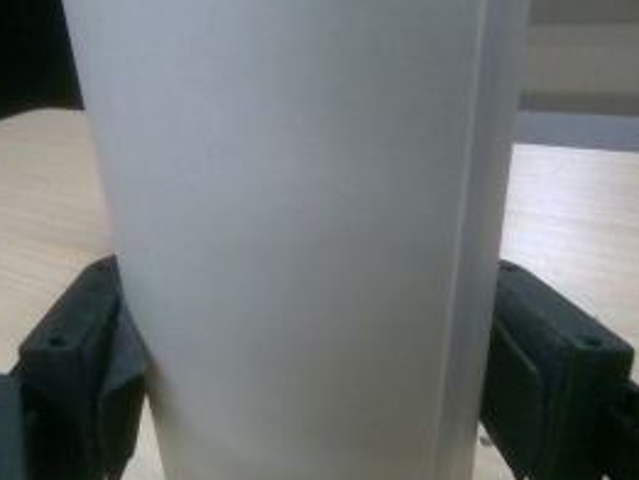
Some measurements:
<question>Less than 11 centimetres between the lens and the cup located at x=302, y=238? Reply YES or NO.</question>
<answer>YES</answer>
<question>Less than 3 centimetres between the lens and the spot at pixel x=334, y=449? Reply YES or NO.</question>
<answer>NO</answer>
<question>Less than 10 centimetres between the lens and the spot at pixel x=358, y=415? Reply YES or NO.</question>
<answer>YES</answer>
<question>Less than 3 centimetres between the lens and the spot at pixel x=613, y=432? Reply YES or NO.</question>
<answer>NO</answer>
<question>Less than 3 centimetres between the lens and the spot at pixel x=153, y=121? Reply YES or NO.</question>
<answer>NO</answer>
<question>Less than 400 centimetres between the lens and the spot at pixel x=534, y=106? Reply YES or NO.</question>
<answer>YES</answer>
